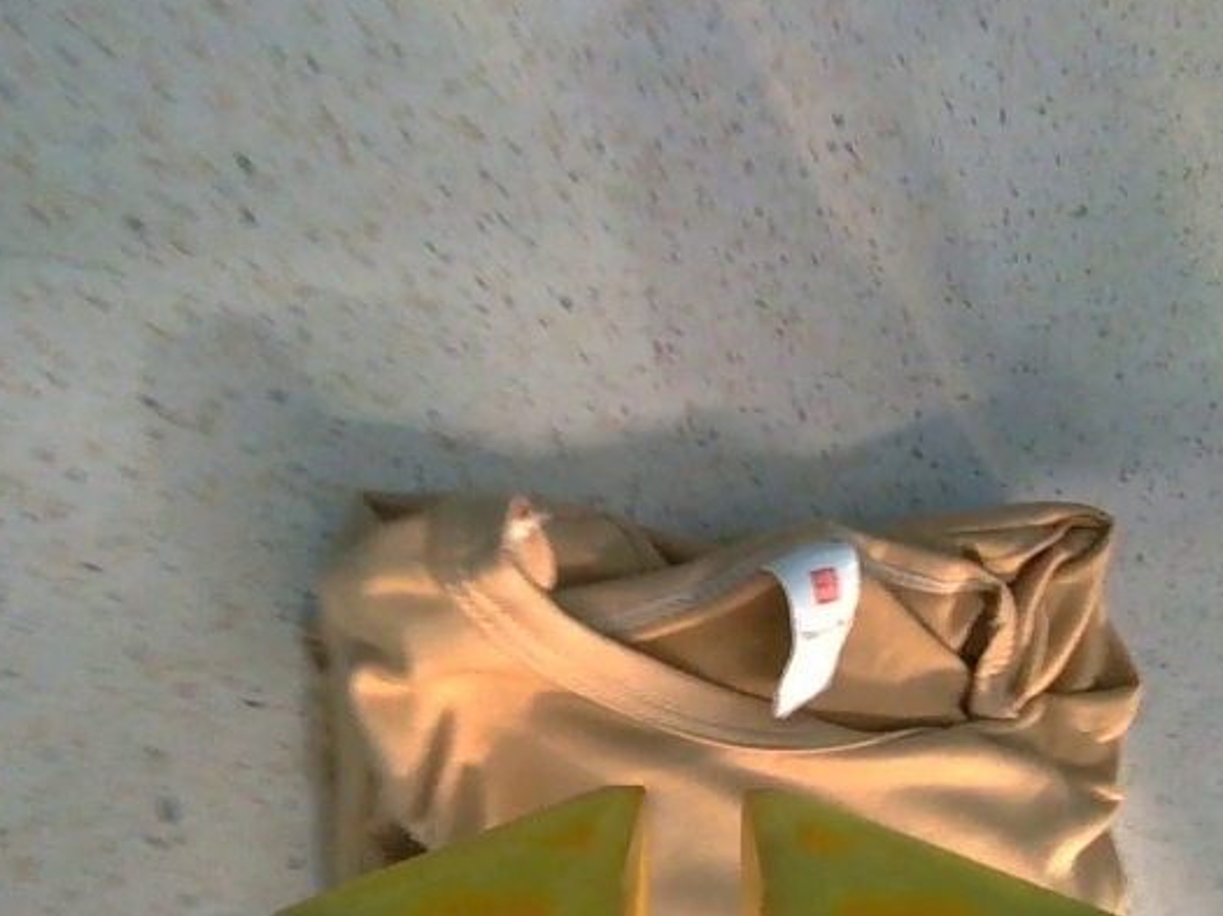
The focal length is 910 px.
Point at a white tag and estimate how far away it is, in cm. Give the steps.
Position in the image: (823, 574)
Opposite edges: (810, 547), (820, 691)
Size in pixels = √((820 - 810)² + (691 - 547)²) = 144 px
True size ≈ 3.5 cm
Depth = focal length × true size / size in pixels = 910 × 3.5 / 144 = 22.1 cm
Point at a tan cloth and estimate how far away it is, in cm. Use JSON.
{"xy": [522, 656], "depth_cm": 17.3}
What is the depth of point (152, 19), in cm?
19.4
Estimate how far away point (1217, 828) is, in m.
0.346
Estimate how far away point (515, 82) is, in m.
0.230
